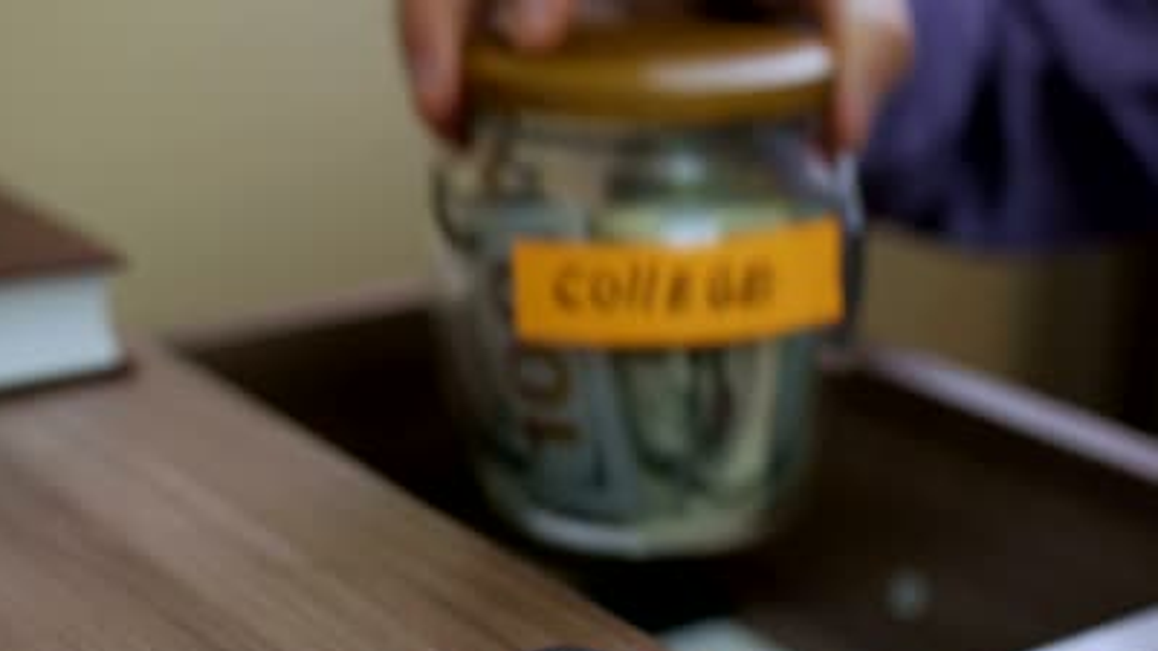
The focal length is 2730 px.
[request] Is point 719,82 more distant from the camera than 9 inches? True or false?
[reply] true
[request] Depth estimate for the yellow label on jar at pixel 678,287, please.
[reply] 22.3 inches
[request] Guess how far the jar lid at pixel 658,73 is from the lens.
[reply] 21.9 inches
